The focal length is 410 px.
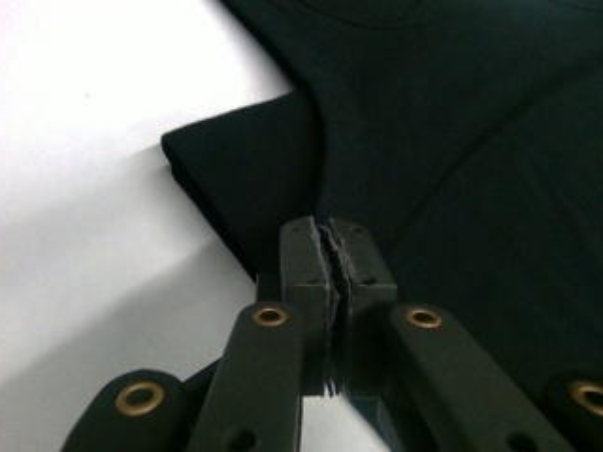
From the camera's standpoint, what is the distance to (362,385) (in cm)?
7.9

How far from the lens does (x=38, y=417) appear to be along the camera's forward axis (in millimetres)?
102

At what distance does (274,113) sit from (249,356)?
0.412 feet

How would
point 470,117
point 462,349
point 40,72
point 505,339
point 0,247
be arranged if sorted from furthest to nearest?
point 470,117
point 505,339
point 40,72
point 0,247
point 462,349

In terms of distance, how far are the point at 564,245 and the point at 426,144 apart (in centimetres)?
8.7

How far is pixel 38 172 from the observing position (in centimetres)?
12.9

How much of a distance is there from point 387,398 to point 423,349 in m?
0.015

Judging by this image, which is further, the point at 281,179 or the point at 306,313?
the point at 281,179

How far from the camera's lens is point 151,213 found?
137 millimetres

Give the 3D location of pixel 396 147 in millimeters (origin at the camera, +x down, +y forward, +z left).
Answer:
(-36, 189, -43)

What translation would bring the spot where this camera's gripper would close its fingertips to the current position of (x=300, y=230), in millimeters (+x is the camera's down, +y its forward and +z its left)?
(-6, -13, 5)

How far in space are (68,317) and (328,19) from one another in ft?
0.612

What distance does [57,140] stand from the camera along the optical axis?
0.136 meters

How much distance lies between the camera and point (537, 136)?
24.5 centimetres

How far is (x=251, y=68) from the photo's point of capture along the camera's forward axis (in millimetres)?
184

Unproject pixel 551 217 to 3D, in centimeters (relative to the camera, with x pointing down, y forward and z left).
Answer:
(-0.4, 21.6, -12.9)

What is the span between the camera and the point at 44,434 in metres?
0.100

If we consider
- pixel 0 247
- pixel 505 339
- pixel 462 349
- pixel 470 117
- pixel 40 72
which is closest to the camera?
pixel 462 349

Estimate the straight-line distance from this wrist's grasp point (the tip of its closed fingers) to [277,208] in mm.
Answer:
35

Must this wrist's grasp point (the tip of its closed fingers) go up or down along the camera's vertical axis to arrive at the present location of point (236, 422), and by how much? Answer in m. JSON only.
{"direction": "down", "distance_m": 0.017}

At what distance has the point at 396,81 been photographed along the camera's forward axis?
0.692ft

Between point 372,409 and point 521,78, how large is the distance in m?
0.229

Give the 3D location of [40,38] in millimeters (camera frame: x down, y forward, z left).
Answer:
(-72, 152, 100)

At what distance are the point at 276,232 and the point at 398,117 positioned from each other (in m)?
0.101

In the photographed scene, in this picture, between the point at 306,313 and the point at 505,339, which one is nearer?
the point at 306,313

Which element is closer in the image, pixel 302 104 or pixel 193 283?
pixel 193 283

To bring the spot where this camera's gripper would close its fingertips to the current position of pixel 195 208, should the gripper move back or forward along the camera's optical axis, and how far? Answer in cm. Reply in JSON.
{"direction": "forward", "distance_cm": 2.4}
